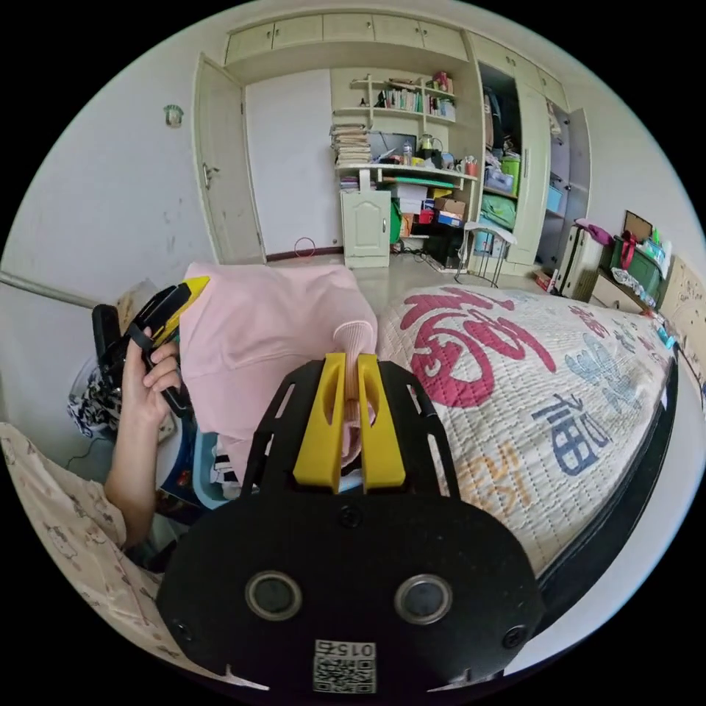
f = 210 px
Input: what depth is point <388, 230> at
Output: 188.1cm
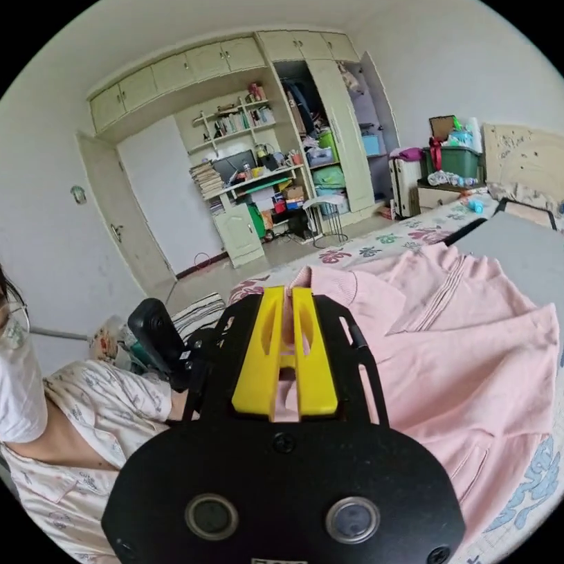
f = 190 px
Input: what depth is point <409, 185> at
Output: 206.1cm
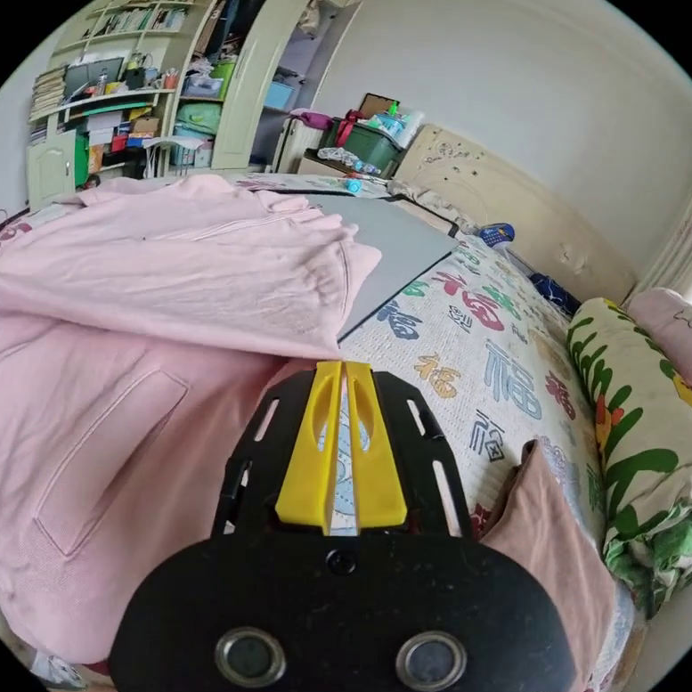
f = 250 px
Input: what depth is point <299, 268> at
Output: 37.3cm
